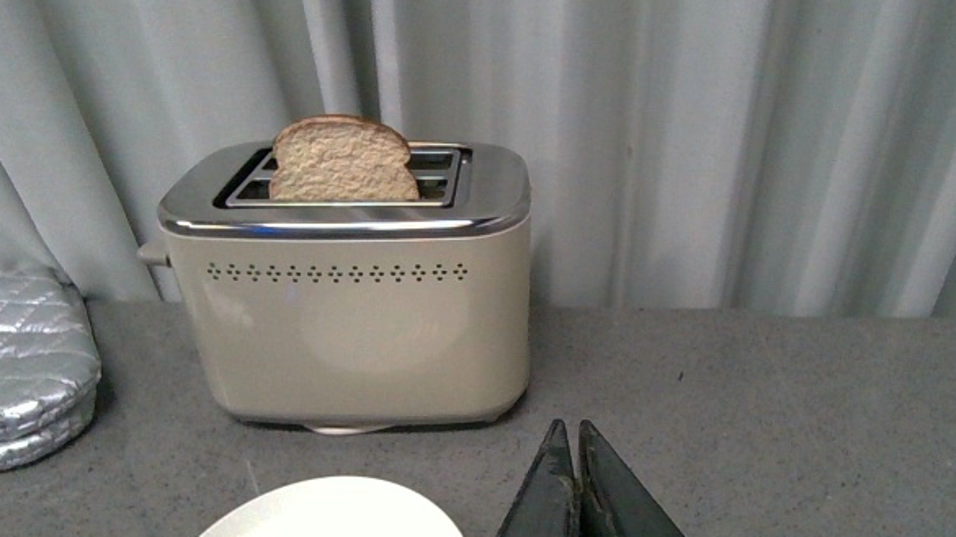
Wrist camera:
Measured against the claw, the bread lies left.
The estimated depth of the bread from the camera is 439 mm.
